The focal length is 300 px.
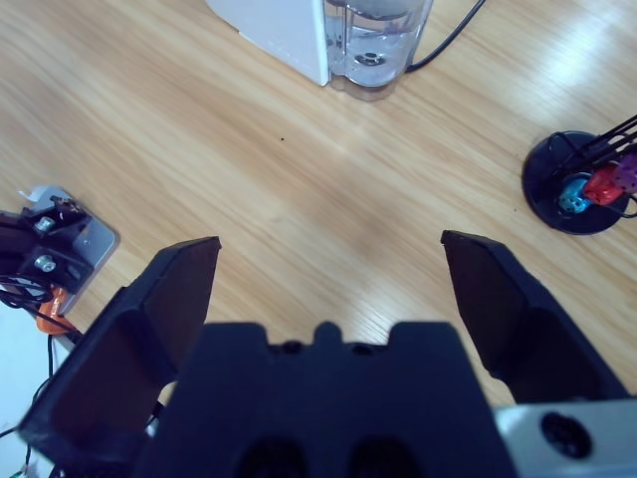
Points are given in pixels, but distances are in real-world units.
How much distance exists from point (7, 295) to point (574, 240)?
0.566 meters

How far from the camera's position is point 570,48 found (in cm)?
32.2

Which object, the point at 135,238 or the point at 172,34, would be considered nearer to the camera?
the point at 135,238

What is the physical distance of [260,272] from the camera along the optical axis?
317 mm

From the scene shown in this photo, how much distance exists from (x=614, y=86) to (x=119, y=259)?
58.3cm

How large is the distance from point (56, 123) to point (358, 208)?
380 millimetres

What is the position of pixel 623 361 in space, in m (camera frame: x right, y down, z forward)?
(0.299, 0.110, 0.287)

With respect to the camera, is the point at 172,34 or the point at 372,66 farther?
the point at 172,34

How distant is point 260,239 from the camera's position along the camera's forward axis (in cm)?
32.1

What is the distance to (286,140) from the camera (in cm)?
33.0

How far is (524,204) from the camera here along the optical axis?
1.014ft

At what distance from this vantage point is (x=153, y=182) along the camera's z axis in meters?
0.334

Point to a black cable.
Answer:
[452, 38]

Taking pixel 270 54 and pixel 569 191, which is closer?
pixel 569 191

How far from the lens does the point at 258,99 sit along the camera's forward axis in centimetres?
33.7

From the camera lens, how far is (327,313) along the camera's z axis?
0.309 meters

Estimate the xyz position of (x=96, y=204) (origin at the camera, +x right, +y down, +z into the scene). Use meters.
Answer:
(-0.263, -0.055, 0.335)

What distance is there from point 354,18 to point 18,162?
421mm
